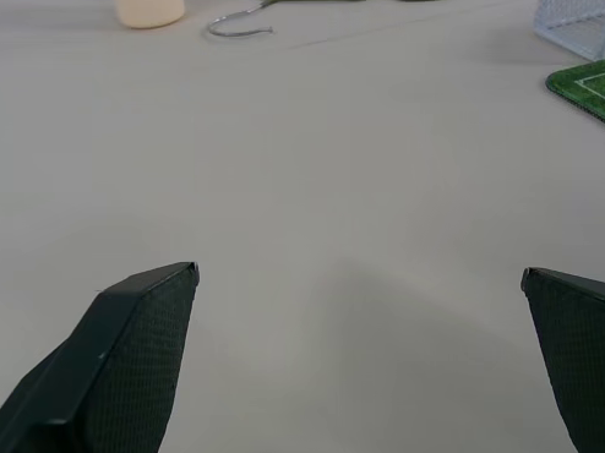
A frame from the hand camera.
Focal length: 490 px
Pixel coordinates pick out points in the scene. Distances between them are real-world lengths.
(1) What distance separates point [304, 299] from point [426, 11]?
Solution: 30.5 centimetres.
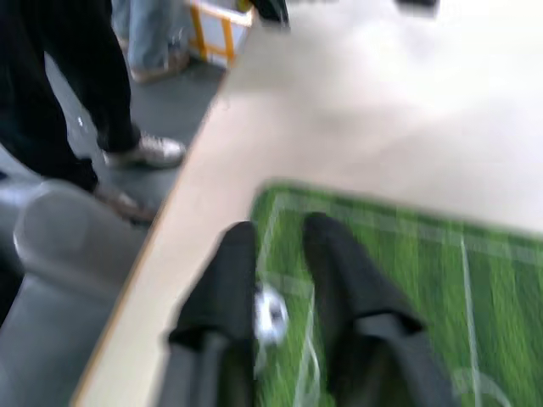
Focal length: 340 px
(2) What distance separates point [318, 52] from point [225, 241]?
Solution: 23.1 centimetres.
